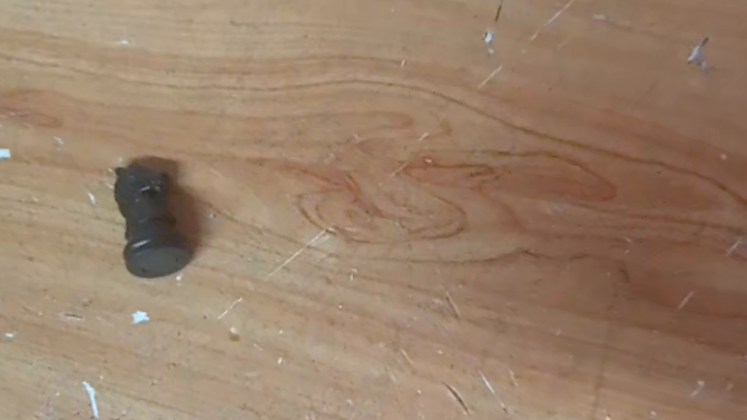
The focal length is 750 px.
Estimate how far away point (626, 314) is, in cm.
18.6
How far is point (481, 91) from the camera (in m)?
0.198
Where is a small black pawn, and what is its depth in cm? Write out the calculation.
Location: (155, 254)
Edge pixels: (135, 164), (163, 275)
Size in the image = √((163 − 135)² + (275 − 164)²) = 114 px
True size ≈ 3.2 cm
Distance = focal length × true size ÷ size in the image = 750 × 3.2 ÷ 114 = 21.1 cm
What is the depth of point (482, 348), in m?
0.193
